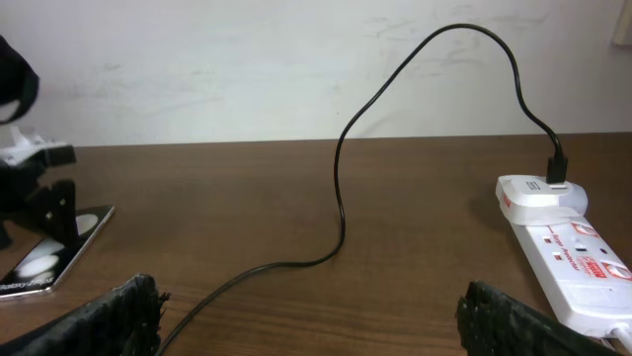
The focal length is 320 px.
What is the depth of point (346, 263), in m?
0.336
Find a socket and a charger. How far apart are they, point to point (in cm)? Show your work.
Socket: at (563, 242), depth ≈ 28.9 cm
Charger: at (557, 170), depth ≈ 30.9 cm
Offset in the image plane ≈ 6.7 cm
Depth offset = 30.9 - 28.9 = 2.0 cm
Straight-line distance = √(offset in the image plane² + depth offset²) = √(6.7² + 2.0²) = 7.0 cm
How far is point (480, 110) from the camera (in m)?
0.550
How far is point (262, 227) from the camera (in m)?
0.405
